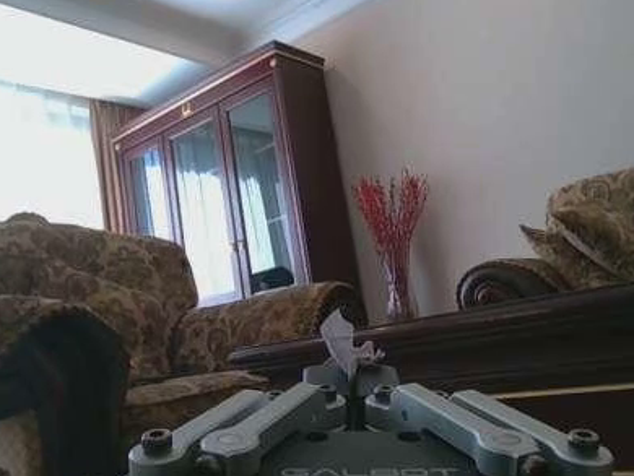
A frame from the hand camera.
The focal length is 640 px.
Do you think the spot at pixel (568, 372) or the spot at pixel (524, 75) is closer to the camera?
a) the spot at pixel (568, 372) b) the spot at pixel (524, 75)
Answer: a) the spot at pixel (568, 372)
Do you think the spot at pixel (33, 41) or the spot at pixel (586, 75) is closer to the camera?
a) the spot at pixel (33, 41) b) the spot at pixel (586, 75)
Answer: b) the spot at pixel (586, 75)
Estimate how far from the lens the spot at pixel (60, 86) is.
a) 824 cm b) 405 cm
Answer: b) 405 cm
